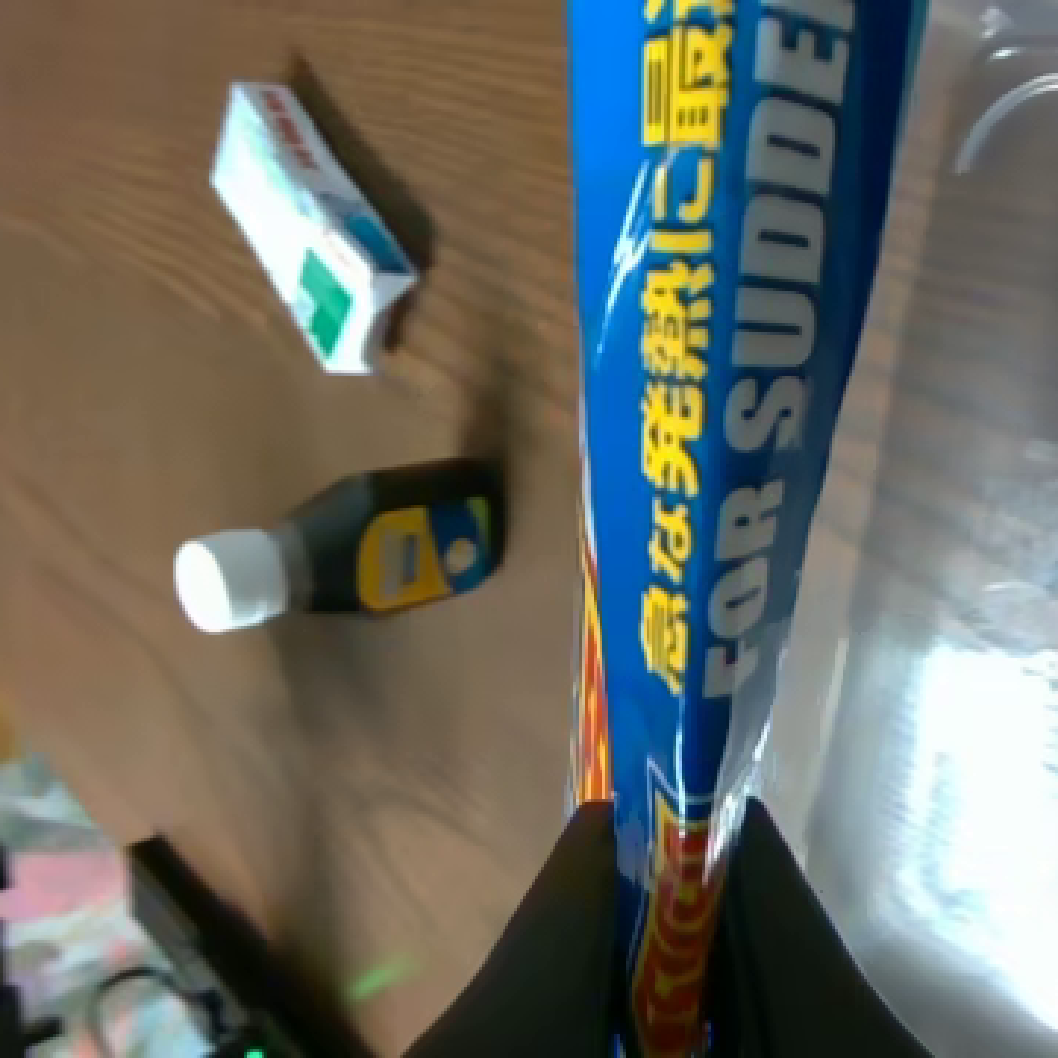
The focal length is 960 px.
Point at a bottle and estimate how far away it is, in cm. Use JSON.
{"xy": [389, 545], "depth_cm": 32.3}
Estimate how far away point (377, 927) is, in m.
0.489
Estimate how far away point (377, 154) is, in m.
0.376
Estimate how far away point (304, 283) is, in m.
0.370
